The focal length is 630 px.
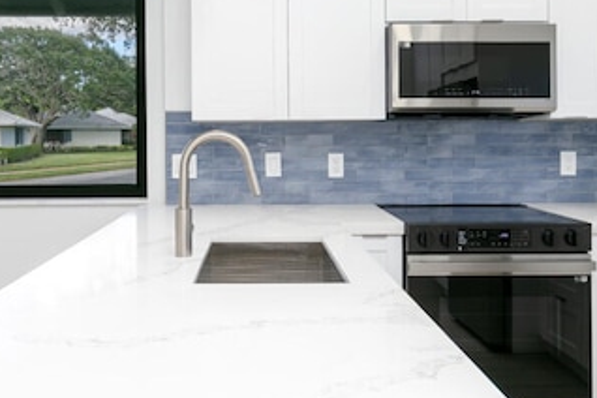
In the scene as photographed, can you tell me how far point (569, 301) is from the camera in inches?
104

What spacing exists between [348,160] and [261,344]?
224cm

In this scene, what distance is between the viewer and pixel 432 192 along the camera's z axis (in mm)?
3223

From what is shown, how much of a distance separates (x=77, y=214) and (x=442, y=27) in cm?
203

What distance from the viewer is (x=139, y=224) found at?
2352mm

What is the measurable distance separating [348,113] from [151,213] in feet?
3.20

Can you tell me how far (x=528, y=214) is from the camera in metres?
2.85

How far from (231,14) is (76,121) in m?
1.22

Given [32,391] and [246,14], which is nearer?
[32,391]

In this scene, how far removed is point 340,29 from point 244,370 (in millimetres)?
2131

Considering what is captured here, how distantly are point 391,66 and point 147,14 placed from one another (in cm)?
131

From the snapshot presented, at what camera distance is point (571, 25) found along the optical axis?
280cm

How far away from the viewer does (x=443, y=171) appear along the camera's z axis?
3.22 metres

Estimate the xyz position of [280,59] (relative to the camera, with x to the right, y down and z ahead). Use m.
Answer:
(-0.08, -0.62, 2.76)

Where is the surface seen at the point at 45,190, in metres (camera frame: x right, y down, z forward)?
(-1.37, -0.05, 3.37)

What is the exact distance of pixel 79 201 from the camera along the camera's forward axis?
327 centimetres

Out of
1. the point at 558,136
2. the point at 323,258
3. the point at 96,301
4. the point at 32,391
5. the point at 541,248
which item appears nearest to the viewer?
the point at 32,391

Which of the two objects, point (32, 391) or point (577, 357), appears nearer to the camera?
point (32, 391)

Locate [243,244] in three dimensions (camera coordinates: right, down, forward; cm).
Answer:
(-19, 15, 220)

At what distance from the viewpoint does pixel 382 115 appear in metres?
2.84

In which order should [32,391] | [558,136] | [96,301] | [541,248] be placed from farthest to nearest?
[558,136] → [541,248] → [96,301] → [32,391]

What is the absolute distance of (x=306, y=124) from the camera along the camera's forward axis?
3.17m

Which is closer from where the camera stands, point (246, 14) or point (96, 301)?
point (96, 301)
